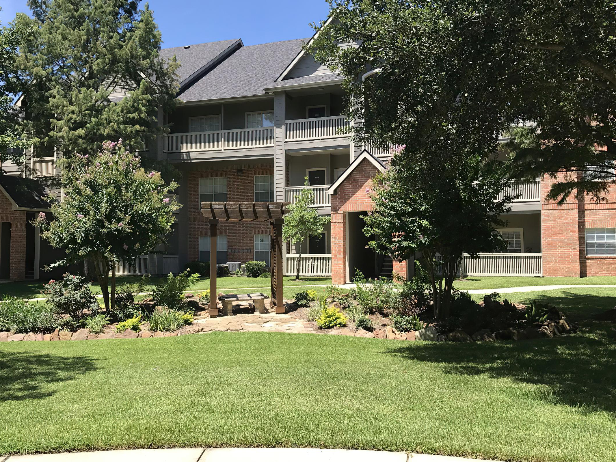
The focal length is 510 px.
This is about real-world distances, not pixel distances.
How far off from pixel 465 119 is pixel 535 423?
5.10 meters

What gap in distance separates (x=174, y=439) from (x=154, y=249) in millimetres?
9402

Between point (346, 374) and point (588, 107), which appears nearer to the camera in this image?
point (346, 374)

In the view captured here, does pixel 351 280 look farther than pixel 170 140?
No

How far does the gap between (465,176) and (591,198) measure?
27.9ft

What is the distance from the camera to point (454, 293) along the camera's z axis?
39.7 feet

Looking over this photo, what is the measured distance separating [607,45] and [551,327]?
17.4 feet

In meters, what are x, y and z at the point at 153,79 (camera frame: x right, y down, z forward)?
(-8.23, -8.08, 27.14)

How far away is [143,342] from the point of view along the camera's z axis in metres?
9.88

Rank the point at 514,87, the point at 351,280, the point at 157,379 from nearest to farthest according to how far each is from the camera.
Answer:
the point at 157,379 → the point at 514,87 → the point at 351,280

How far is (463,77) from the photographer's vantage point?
25.1ft

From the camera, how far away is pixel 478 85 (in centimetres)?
784

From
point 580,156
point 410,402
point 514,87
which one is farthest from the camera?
point 580,156

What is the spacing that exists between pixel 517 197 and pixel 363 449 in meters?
7.55

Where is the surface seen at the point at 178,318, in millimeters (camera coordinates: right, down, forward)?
(-2893, 1944, 11348)

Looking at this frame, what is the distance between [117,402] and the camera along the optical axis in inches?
221

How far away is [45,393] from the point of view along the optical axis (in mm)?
6087

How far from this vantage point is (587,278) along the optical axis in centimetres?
2168

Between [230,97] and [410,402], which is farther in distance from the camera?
[230,97]

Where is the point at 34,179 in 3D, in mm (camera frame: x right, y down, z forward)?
(-13381, -2506, 24838)

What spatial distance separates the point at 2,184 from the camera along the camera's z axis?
22.5 meters

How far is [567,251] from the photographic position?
2247 cm

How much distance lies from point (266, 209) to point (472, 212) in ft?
17.8
